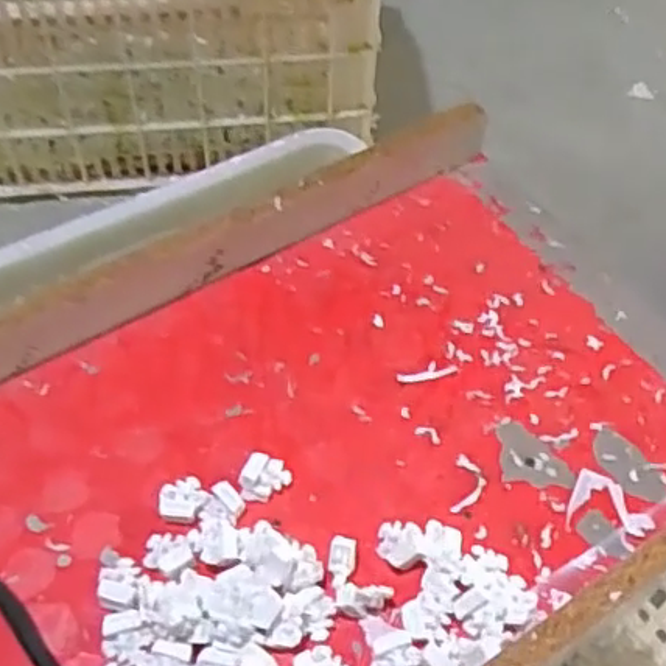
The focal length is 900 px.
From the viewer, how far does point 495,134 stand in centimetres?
125.6

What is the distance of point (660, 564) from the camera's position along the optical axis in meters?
0.497

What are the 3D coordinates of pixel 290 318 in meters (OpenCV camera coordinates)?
(-0.031, -0.010, 0.652)

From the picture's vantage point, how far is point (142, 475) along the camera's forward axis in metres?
0.561

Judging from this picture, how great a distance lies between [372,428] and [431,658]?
0.523 feet

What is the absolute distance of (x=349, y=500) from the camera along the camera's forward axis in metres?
0.561

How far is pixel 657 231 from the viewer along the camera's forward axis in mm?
1151

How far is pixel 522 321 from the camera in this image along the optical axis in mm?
656

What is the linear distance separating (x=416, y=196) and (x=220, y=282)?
0.176m

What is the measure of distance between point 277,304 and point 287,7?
1.579ft

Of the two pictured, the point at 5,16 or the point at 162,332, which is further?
the point at 5,16

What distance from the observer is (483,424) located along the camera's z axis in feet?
1.972

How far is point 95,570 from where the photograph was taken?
0.530 meters

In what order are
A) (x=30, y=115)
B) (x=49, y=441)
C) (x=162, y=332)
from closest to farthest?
(x=49, y=441)
(x=162, y=332)
(x=30, y=115)

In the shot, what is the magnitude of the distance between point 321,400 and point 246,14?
0.569m

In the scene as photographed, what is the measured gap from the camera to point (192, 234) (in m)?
0.641

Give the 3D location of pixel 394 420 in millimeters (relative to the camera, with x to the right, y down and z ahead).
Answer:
(41, 59, 600)

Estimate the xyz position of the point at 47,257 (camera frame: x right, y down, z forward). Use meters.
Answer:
(-0.217, -0.057, 0.695)

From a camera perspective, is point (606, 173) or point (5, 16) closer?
point (5, 16)

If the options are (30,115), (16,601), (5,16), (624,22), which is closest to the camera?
(16,601)

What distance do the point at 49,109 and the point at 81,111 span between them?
3.6 cm

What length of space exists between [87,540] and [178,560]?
5.9 centimetres

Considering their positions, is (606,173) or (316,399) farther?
(606,173)
